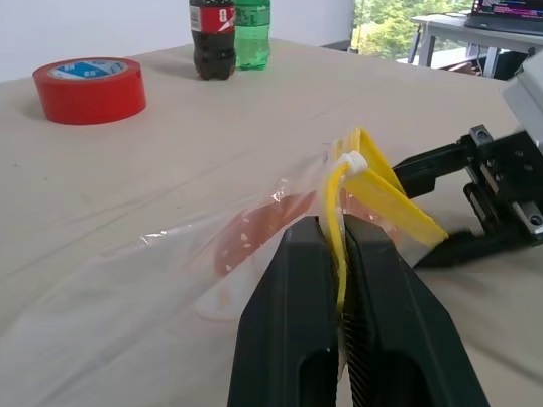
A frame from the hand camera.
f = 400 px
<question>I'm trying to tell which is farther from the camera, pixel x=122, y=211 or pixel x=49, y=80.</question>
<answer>pixel x=49, y=80</answer>
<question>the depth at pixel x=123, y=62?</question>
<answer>about 474 mm</answer>
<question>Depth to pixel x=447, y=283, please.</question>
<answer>about 212 mm</answer>
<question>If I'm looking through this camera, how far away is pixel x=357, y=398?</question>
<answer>about 69 mm</answer>
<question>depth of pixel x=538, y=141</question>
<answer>about 158 mm</answer>
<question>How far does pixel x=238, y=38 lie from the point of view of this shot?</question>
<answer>about 570 mm</answer>
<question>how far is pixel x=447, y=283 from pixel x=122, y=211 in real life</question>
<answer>about 220 mm</answer>
